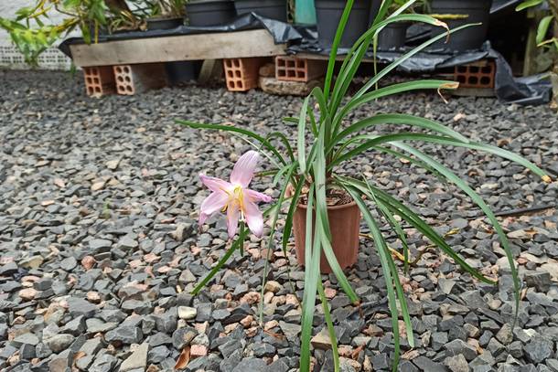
(1) How big is the depth gap between the spot at (92, 254) and the pink lily flower at (235, 196)? In centimeters, please.
Solution: 26 cm.
(2) Need the farther of the wooden plank at (177, 49) and the terracotta flower pot at (338, 235) from the camera.
Solution: The wooden plank is the more distant one.
(3) how far away is the green strap-shaped leaf at (413, 223) from the pink lily flower at (235, 196)
In centimeters, please.
Solution: They're about 28 cm apart.
(4) So which is further, the red clay brick at (298, 69) or the green strap-shaped leaf at (413, 223)?
Solution: The red clay brick is further away.
(5) How far does the spot at (78, 318) lie from the point of view of this shot? In centimeters, please.
Solution: The spot at (78, 318) sits about 105 cm away.
